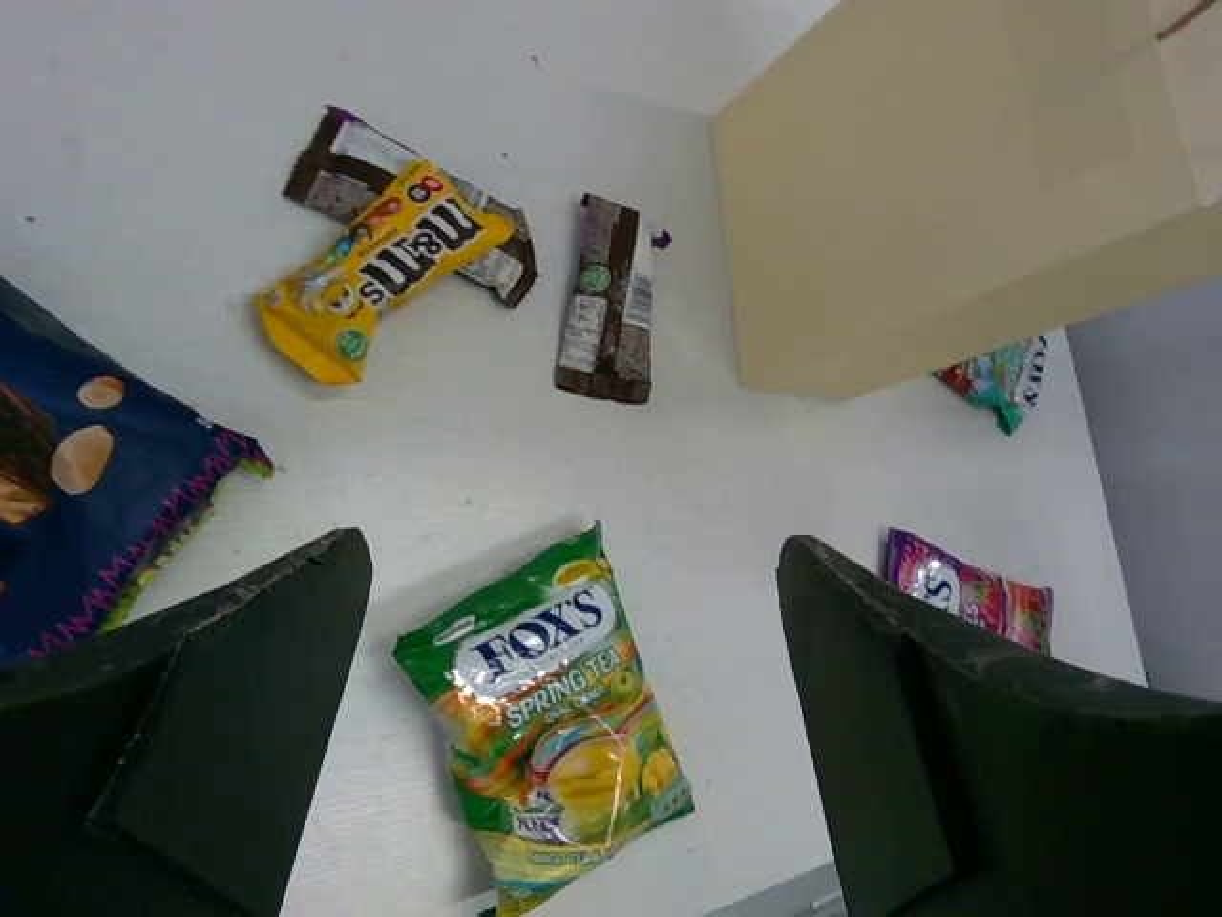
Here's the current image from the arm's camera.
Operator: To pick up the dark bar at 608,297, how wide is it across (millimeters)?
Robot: About 49 millimeters, judging by the image.
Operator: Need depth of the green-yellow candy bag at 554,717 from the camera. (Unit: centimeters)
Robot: Close to 36.2 centimeters.
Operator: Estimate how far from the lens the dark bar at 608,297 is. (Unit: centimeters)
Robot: Around 44.6 centimeters.
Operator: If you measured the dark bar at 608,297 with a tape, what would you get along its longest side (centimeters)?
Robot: around 11.8 centimeters
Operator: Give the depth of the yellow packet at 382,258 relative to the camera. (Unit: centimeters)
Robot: The yellow packet at 382,258 sits about 36.5 centimeters away.
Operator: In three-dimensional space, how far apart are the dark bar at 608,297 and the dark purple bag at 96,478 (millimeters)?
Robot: The distance is about 278 millimeters.
